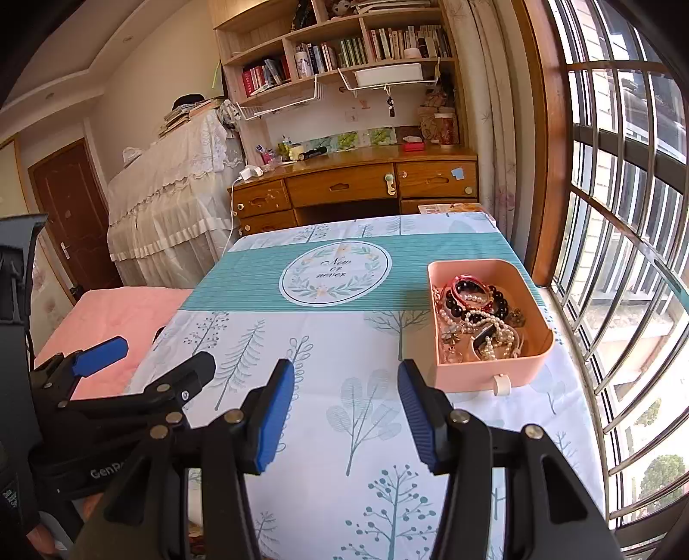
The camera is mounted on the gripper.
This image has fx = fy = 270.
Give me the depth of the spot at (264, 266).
53.9 cm.
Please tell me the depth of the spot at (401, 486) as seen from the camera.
Maybe 18.0 cm.
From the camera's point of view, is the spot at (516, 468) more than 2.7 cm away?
Yes.
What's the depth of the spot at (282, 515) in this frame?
Depth: 17.1 cm.
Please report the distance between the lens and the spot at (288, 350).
Around 33.6 cm.
